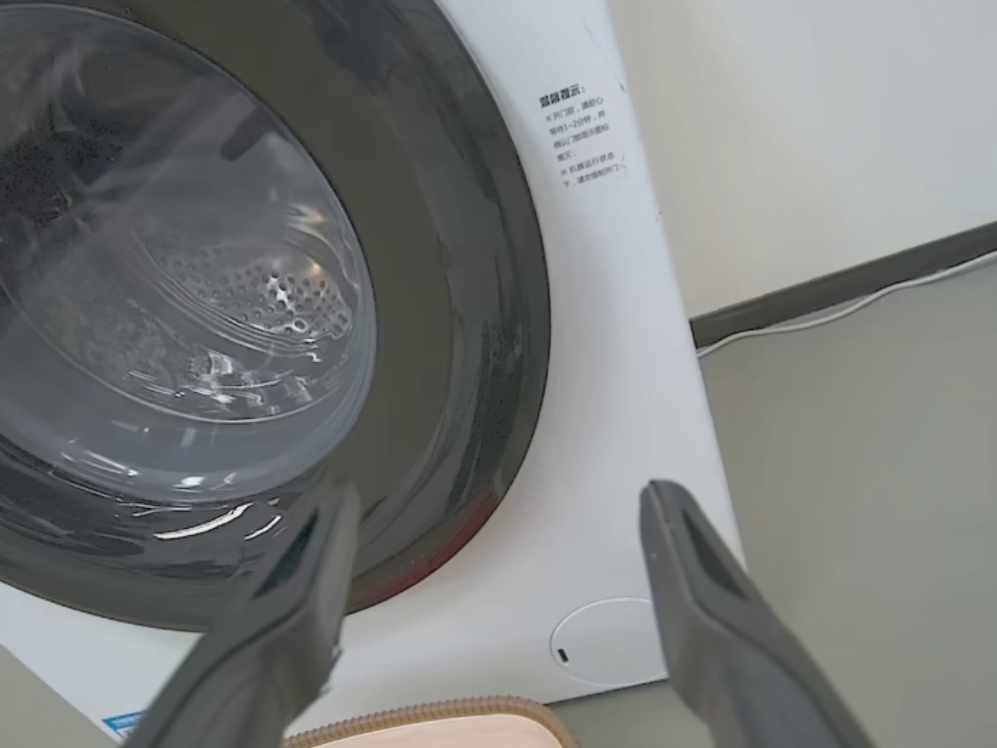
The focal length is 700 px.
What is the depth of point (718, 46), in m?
0.754
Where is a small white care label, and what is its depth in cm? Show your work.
Position in the image: (581, 140)
Edge pixels: (570, 86), (594, 181)
Span in the image = √((594 - 570)² + (181 - 86)²) = 98 px
Actual span ≈ 4.6 cm
Distance from the camera = focal length · actual span / span in the image = 700 · 4.6 / 98 = 32.9 cm
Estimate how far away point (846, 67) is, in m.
0.763
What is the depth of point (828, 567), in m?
0.629
